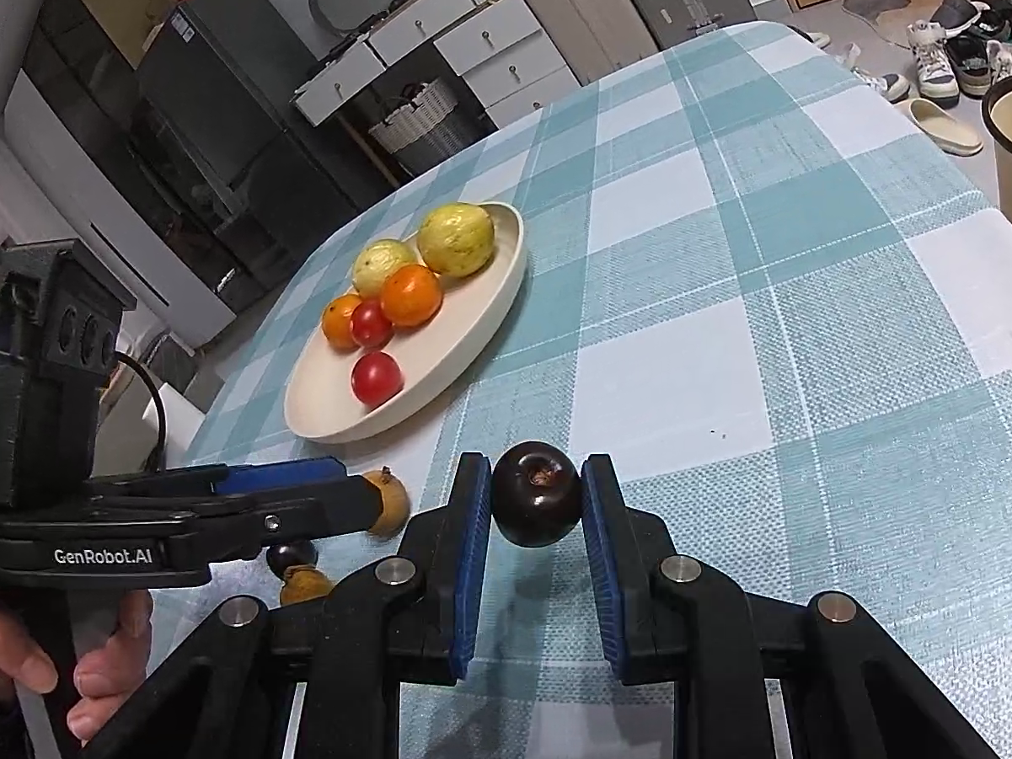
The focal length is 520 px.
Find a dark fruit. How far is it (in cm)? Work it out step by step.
Position in the image: (534, 483)
Edges: (536, 441), (536, 546)
Size in the image = 546 - 441 = 105 px
True size ≈ 2.5 cm
Depth = focal length * true size / size in the image = 520 * 2.5 / 105 = 12.4 cm
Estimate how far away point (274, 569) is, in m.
0.217
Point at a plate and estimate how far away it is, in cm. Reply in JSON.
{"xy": [323, 411], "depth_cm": 31.8}
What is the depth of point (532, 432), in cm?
21.3
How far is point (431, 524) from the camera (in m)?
0.095
